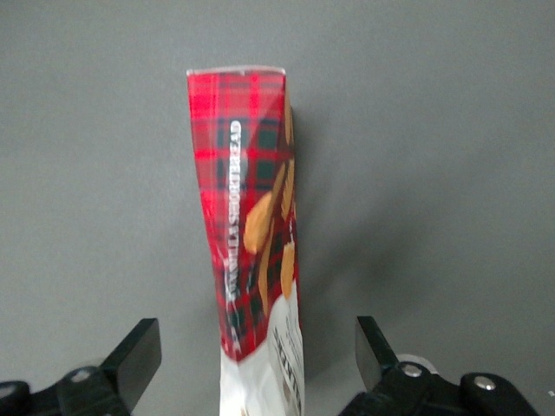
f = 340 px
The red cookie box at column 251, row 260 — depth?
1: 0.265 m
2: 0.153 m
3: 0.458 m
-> 2: 0.153 m
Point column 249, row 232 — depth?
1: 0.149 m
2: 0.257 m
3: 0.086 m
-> 1: 0.149 m
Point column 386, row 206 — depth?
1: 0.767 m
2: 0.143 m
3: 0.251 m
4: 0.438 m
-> 3: 0.251 m
